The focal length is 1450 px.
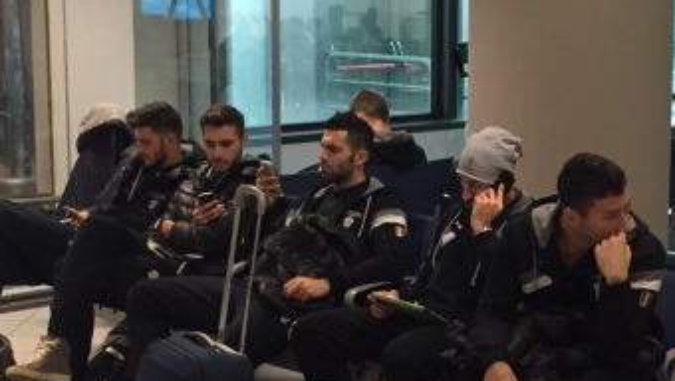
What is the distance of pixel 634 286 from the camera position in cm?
380

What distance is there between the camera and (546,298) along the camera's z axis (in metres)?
4.08

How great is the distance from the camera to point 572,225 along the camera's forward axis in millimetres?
3917

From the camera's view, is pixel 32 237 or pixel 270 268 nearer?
pixel 270 268

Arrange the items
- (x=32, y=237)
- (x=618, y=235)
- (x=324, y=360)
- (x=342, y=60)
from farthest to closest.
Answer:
(x=342, y=60) > (x=32, y=237) > (x=324, y=360) > (x=618, y=235)

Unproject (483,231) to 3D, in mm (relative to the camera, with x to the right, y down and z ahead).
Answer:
(440, 123, 4359)

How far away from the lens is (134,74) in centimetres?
807

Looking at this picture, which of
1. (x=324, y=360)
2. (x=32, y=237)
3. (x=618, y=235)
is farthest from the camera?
(x=32, y=237)

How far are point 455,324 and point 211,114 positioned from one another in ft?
5.43

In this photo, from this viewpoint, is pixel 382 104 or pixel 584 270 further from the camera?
pixel 382 104

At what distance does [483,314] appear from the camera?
4.09 meters

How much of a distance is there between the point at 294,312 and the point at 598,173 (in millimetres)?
1453

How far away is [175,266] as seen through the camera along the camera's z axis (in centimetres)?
553

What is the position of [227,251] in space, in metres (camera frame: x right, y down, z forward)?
(-0.41, 0.23, 5.43)

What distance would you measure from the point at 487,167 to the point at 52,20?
16.4 feet

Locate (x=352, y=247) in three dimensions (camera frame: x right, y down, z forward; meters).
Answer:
(0.05, 0.19, 4.91)

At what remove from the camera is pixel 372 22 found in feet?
34.7

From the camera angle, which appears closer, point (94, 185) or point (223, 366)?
point (223, 366)

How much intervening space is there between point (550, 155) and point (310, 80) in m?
4.67

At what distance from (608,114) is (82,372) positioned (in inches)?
89.0

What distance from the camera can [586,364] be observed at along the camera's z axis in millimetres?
3905

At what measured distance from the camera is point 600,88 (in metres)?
5.69

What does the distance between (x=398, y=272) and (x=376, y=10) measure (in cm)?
589
